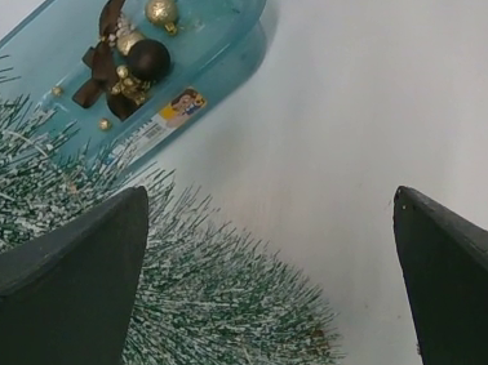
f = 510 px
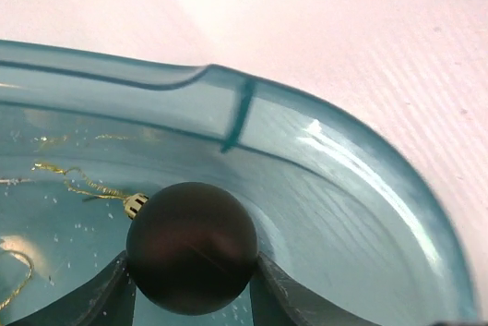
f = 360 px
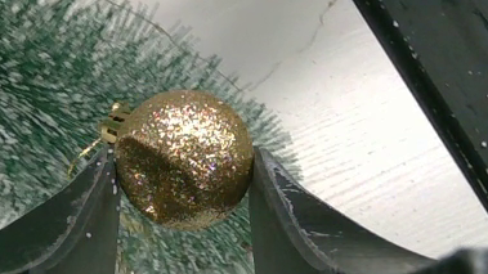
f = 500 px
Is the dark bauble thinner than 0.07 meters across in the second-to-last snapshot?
Yes
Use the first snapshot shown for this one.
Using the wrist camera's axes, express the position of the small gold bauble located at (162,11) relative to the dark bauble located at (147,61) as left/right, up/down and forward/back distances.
0.006 meters to the right, 0.065 meters up, 0.040 meters forward
